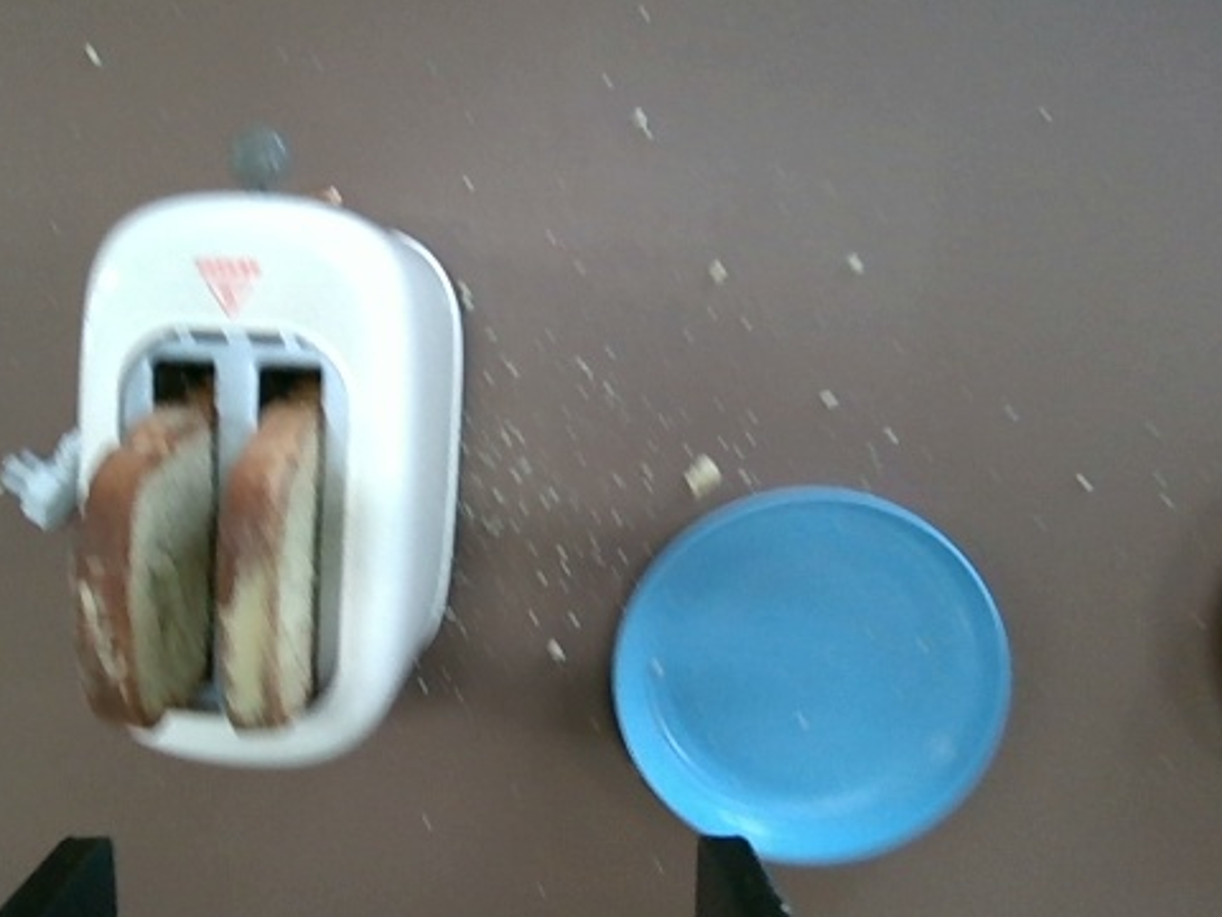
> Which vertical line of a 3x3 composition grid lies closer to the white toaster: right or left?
Left.
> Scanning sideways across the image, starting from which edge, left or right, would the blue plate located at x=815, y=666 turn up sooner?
Right.
